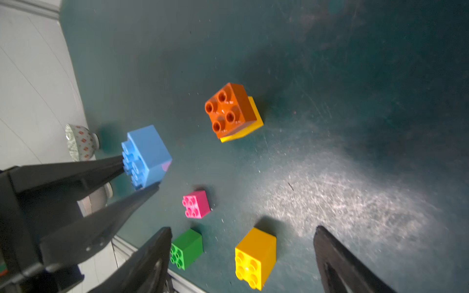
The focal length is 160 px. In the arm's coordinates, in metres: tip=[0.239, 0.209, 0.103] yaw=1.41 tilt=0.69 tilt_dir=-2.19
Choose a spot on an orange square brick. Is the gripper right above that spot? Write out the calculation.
Orange square brick: pixel (228, 109)
Going straight down, the gripper lands at: (292, 183)
Gap right in the image ~ -0.035 m
Gap up in the image ~ 0.069 m
Image right, in the arm's axes = (cos(yaw), sin(yaw)) = (cos(1.41), sin(1.41)) = (0.160, 0.987)
Image up, in the arm's axes = (-sin(yaw), cos(yaw)) = (-0.987, 0.160)
Move = gap right * image right + gap up * image up = -0.035 * (0.160, 0.987) + 0.069 * (-0.987, 0.160) = (-0.074, -0.024) m
New position = tip + move = (0.239, 0.209) + (-0.074, -0.024) = (0.165, 0.185) m
Length of the move = sqrt((-0.074)**2 + (-0.024)**2) = 0.078 m
Lined up (within 0.02 m)? 0.078 >= 0.02, so no
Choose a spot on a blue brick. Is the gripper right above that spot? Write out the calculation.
Blue brick: pixel (147, 157)
Going straight down, the gripper lands at: (292, 183)
Gap right in the image ~ -0.071 m
Gap up in the image ~ 0.037 m
Image right, in the arm's axes = (cos(yaw), sin(yaw)) = (cos(1.41), sin(1.41)) = (0.160, 0.987)
Image up, in the arm's axes = (-sin(yaw), cos(yaw)) = (-0.987, 0.160)
Move = gap right * image right + gap up * image up = -0.071 * (0.160, 0.987) + 0.037 * (-0.987, 0.160) = (-0.048, -0.064) m
New position = tip + move = (0.239, 0.209) + (-0.048, -0.064) = (0.191, 0.145) m
Length of the move = sqrt((-0.048)**2 + (-0.064)**2) = 0.080 m
Lined up (within 0.02 m)? 0.080 >= 0.02, so no
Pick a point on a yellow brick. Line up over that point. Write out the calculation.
Yellow brick: pixel (256, 250)
Going straight down, the gripper lands at: (292, 183)
Gap right in the image ~ -0.024 m
Gap up in the image ~ -0.068 m
Image right, in the arm's axes = (cos(yaw), sin(yaw)) = (cos(1.41), sin(1.41)) = (0.160, 0.987)
Image up, in the arm's axes = (-sin(yaw), cos(yaw)) = (-0.987, 0.160)
Move = gap right * image right + gap up * image up = -0.024 * (0.160, 0.987) + (-0.068) * (-0.987, 0.160) = (0.063, -0.035) m
New position = tip + move = (0.239, 0.209) + (0.063, -0.035) = (0.302, 0.174) m
Length of the move = sqrt(0.063**2 + (-0.035)**2) = 0.072 m
Lined up already (within 0.02 m)? 0.072 >= 0.02, so no
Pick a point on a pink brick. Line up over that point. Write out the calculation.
Pink brick: pixel (194, 202)
Going straight down, the gripper lands at: (292, 183)
Gap right in the image ~ -0.132 m
Gap up in the image ~ -0.053 m
Image right, in the arm's axes = (cos(yaw), sin(yaw)) = (cos(1.41), sin(1.41)) = (0.160, 0.987)
Image up, in the arm's axes = (-sin(yaw), cos(yaw)) = (-0.987, 0.160)
Move = gap right * image right + gap up * image up = -0.132 * (0.160, 0.987) + (-0.053) * (-0.987, 0.160) = (0.031, -0.139) m
New position = tip + move = (0.239, 0.209) + (0.031, -0.139) = (0.270, 0.070) m
Length of the move = sqrt(0.031**2 + (-0.139)**2) = 0.142 m
Lined up already (within 0.02 m)? 0.142 >= 0.02, so no
